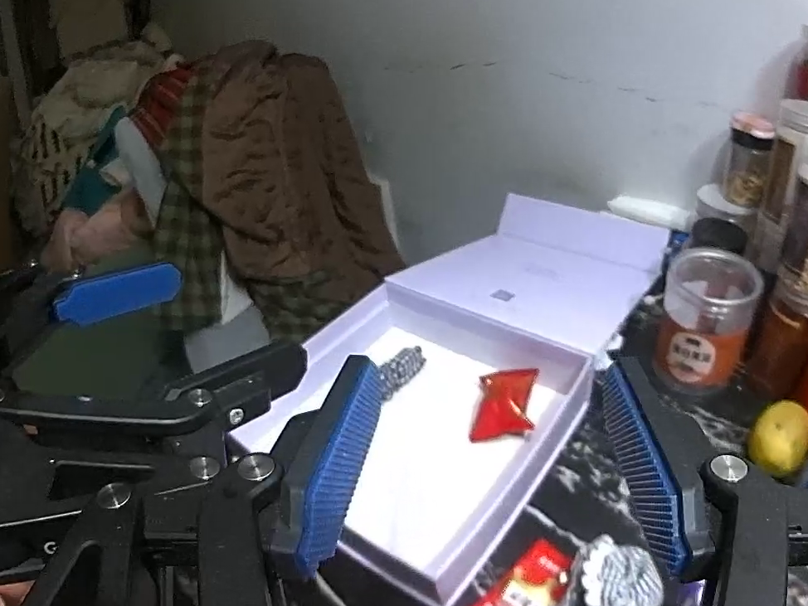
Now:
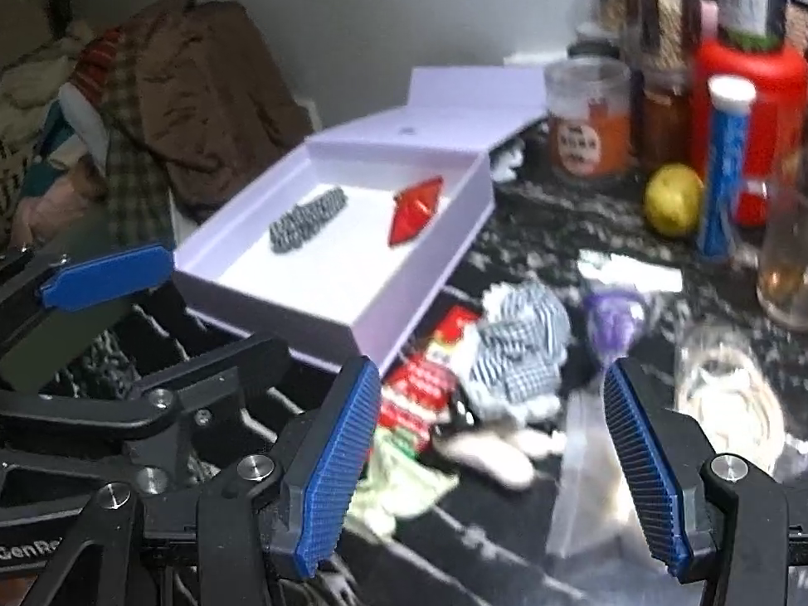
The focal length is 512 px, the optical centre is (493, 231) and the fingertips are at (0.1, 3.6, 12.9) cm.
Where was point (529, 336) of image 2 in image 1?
out of view
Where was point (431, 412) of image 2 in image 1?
out of view
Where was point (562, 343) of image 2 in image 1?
out of view
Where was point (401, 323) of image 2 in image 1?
[479, 550]
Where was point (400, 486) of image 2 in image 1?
out of view
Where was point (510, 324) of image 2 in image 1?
out of view
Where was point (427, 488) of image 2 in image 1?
out of view
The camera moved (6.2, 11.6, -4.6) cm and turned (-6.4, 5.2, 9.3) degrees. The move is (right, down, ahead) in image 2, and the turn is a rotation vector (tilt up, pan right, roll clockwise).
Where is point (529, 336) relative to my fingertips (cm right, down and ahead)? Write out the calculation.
In image 1: out of view, so can't triangulate
Depth ≈ 28.5 cm
Right of the camera = (x - centre x) · depth / focal length = (529 - 493) · 28.5 / 512 = 2.0 cm
Down from the camera = (y - centre y) · depth / focal length = (336 - 231) · 28.5 / 512 = 5.8 cm
Offset = (right, down, depth) - fingertips = (2.0, 5.8, 28.5) - (0.1, 3.6, 12.9) = (1.9, 2.2, 15.6) cm
Between the fingers? no
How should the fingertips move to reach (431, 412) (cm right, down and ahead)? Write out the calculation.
In image 1: out of view, so can't triangulate
Depth ≈ 30.0 cm
Right of the camera ≈ -3.8 cm
Down from the camera ≈ 11.1 cm
Offset = (right, down, depth) - fingertips = (-3.8, 11.1, 30.0) - (0.1, 3.6, 12.9) = (-3.9, 7.5, 17.1) cm
Between the fingers? no
